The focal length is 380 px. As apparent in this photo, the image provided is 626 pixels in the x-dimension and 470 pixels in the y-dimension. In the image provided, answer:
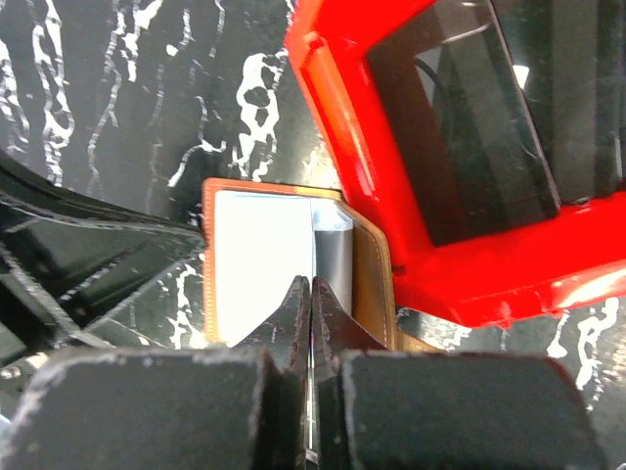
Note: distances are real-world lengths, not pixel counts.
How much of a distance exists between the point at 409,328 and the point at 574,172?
0.346 feet

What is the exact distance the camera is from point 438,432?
0.030 m

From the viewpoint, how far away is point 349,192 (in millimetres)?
162

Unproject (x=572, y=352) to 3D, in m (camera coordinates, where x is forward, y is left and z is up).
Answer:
(0.175, -0.118, -0.052)

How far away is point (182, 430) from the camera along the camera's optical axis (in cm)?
3.1

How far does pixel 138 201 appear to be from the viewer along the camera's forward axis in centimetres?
25.3

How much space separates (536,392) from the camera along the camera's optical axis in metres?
0.032

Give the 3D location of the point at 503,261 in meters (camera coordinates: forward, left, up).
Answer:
(0.134, -0.065, -0.008)

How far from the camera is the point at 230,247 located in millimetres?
222

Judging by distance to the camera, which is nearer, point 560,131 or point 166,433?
point 166,433

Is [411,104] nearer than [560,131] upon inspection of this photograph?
No

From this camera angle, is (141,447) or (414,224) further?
(414,224)

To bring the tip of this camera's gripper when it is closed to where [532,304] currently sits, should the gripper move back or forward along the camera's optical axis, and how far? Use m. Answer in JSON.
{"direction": "back", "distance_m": 0.046}

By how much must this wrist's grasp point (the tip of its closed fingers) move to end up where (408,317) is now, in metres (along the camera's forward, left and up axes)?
(0.052, -0.050, -0.022)

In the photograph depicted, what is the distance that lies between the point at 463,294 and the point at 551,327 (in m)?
0.089

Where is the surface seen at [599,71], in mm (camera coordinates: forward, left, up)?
(132, -98, 58)

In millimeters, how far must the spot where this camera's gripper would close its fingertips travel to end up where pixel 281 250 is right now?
57

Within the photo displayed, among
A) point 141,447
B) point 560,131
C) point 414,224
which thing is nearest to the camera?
point 141,447

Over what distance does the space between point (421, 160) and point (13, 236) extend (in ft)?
0.601

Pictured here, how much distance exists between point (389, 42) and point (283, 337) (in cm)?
13.9

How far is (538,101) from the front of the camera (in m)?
0.141

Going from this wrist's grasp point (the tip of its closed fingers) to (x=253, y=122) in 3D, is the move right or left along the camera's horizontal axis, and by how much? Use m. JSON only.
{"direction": "left", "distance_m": 0.033}

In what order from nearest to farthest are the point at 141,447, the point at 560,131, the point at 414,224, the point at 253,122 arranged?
1. the point at 141,447
2. the point at 560,131
3. the point at 414,224
4. the point at 253,122

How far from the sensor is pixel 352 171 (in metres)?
0.155

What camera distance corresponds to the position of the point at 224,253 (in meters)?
0.225

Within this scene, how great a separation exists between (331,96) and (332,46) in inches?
0.72

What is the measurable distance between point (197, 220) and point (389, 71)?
0.141m
